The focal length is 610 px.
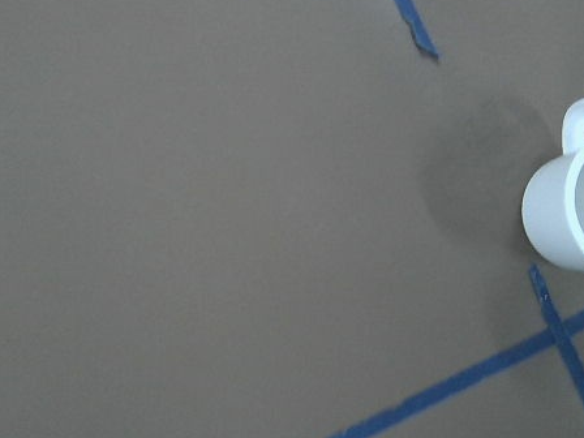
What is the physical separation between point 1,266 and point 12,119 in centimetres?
7.5

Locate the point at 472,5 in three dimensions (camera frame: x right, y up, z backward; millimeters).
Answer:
(100, 119, -330)

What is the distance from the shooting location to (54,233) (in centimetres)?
31.0

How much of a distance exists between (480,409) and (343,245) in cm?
11.0

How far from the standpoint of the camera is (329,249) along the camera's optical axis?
31.1 cm

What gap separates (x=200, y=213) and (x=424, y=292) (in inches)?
4.80

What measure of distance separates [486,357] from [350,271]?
8.5cm

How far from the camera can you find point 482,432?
312 mm

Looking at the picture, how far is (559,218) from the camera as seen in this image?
0.911 feet

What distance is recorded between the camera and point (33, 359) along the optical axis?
1.008 ft

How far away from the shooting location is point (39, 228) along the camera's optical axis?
31.0cm

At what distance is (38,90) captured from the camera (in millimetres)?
316

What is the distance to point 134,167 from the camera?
31.4cm

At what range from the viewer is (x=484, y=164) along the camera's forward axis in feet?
1.05

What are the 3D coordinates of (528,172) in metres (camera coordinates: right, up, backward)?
(0.129, 0.025, -0.325)

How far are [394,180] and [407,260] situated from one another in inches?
1.65

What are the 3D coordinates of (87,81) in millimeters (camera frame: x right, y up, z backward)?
(-107, 72, -319)

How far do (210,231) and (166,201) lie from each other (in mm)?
28
